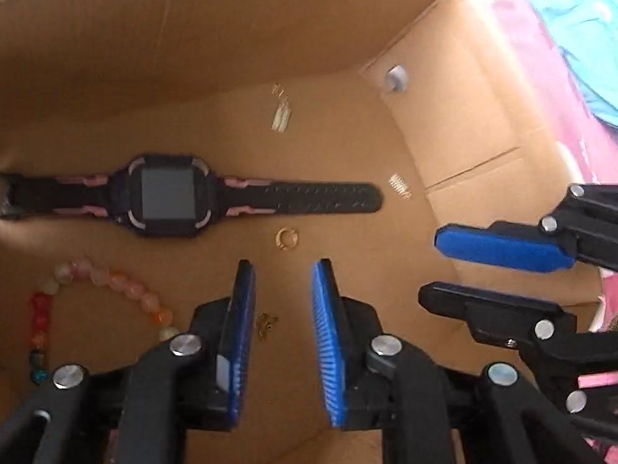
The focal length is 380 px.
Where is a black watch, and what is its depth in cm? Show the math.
Position in the image: (162, 194)
Edges: (181, 156), (181, 236)
Size in pixels = 236 − 156 = 80 px
Physical size ≈ 4.0 cm
Distance = focal length × physical size ÷ size in pixels = 380 × 4.0 ÷ 80 = 19.0 cm
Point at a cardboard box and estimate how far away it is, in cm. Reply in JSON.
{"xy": [80, 74], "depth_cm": 14.1}
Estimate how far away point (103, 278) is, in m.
0.169
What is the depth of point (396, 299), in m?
0.233
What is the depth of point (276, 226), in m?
0.213
